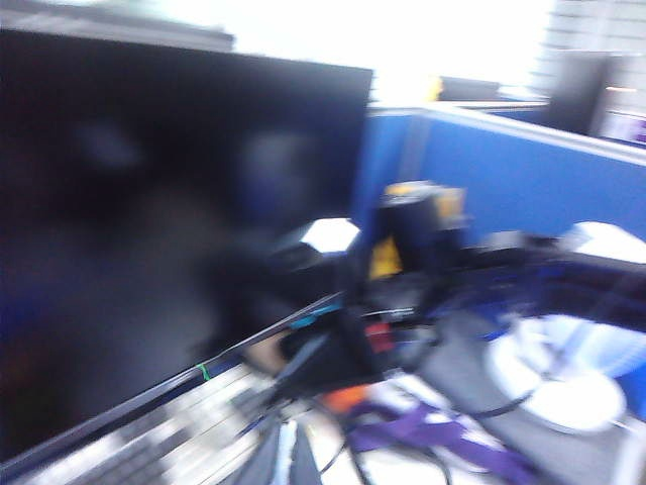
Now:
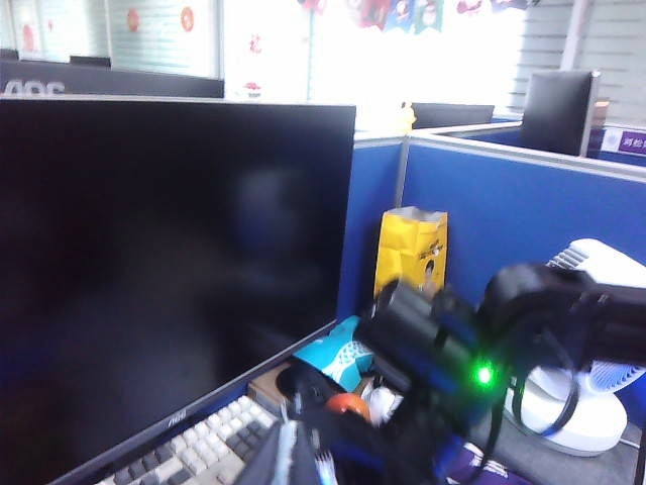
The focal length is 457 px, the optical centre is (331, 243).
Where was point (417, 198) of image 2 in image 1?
[432, 172]
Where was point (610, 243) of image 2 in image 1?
[624, 229]
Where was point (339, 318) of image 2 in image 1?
hidden
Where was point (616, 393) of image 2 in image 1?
[617, 377]
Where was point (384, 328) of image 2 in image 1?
moved
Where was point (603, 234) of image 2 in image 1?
[618, 221]
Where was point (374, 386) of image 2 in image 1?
hidden
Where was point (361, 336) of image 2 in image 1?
moved
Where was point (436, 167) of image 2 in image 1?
[453, 142]
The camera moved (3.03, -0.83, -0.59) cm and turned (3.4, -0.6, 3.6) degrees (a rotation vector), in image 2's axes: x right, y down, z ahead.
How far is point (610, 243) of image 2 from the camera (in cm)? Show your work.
Same point in image 1: (624, 229)
Lens distortion: small
Corrected for the turn = (624, 229) rotated by (-3.4, 0.6, -3.6) degrees = (630, 237)
Disparity in x = 630 - 610 = 20 px
Pixels from centre = 630 - 331 = 299 px
Depth = (focal length * move right - pixels from centre * move ahead) / disparity = (457 * 3.03 - 299 * (-0.59)) / 20 = (1384.71 - (-176.41)) / 20 = 1561.12 / 20 = 78.1 cm
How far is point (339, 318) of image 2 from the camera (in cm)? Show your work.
Same point in image 1: hidden, so can't triangulate
Depth by eye ≈ 100.6 cm
